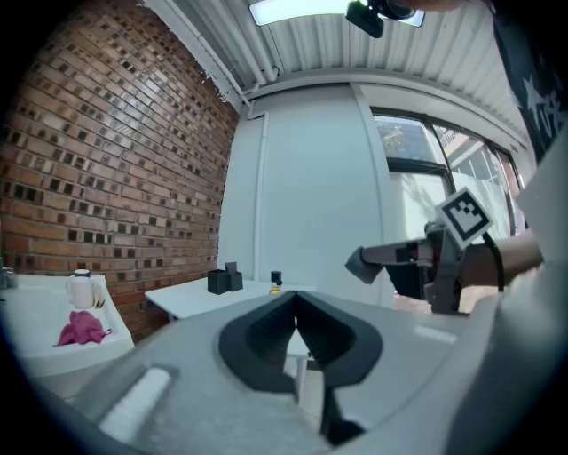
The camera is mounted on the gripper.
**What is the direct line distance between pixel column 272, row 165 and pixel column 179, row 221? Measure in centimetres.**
~77.8 centimetres.

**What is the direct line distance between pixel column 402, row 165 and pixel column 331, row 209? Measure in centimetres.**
~83.3 centimetres.

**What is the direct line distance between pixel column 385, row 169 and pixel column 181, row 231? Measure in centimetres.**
~139.5 centimetres.

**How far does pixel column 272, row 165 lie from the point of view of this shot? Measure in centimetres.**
~100.8 centimetres.

